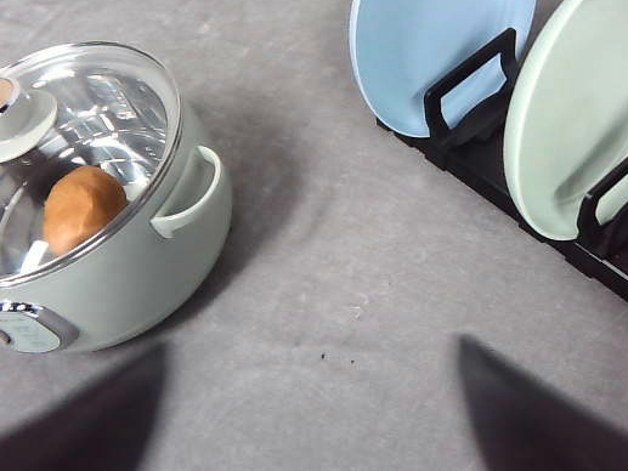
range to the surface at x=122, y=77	486mm
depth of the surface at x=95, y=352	481mm
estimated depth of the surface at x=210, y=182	430mm
